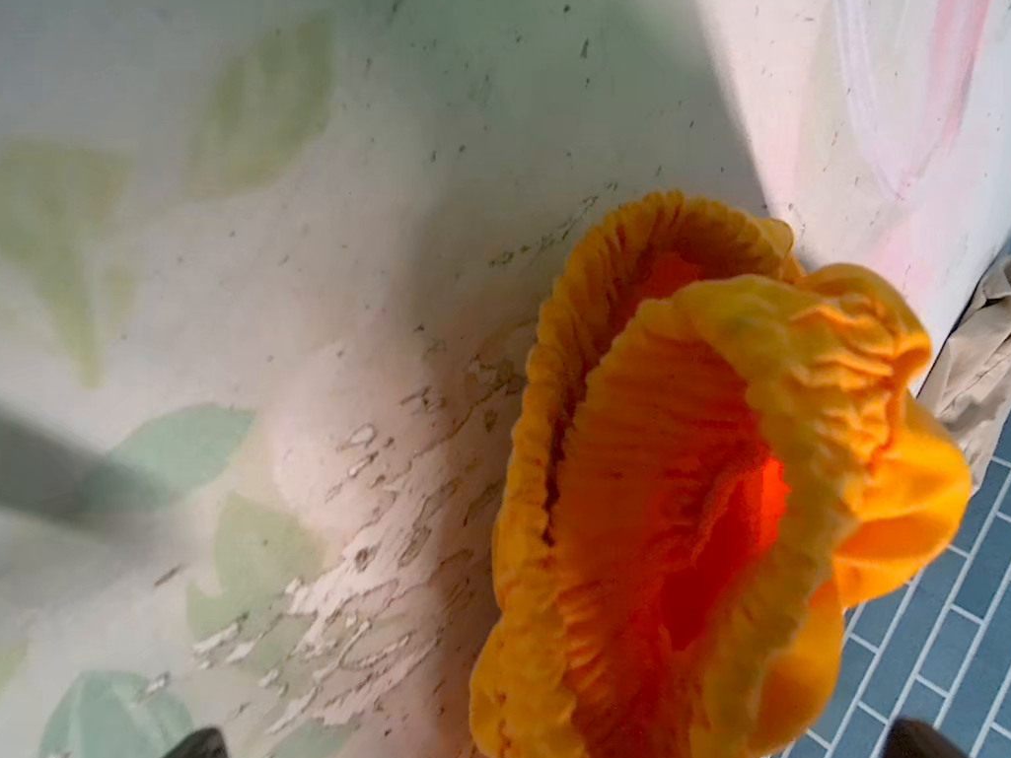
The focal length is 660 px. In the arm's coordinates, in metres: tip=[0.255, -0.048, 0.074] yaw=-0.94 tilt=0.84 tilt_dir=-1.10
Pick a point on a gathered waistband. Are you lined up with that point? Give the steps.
Gathered waistband: at (555, 442)
Where the gripper would land, going straight down: (302, 515)
Error right in the image ≈ 0.038 m
Error up in the image ≈ 0.012 m
Image right, in the arm's axes = (cos(yaw), sin(yaw)) = (cos(-0.94), sin(-0.94)) = (0.590, -0.808)
Image up, in the arm's axes = (-sin(yaw), cos(yaw)) = (0.808, 0.590)
Move = error right × image right + error up × image up = 0.038 × (0.590, -0.808) + 0.012 × (0.808, 0.590) = (0.032, -0.024) m
Target = tip + move = (0.255, -0.048) + (0.032, -0.024) = (0.287, -0.072) m
Length of the move = √(0.032² + (-0.024)²) = 0.040 m
Lined up (within 0.02 m)? 0.040 ≥ 0.02, so no
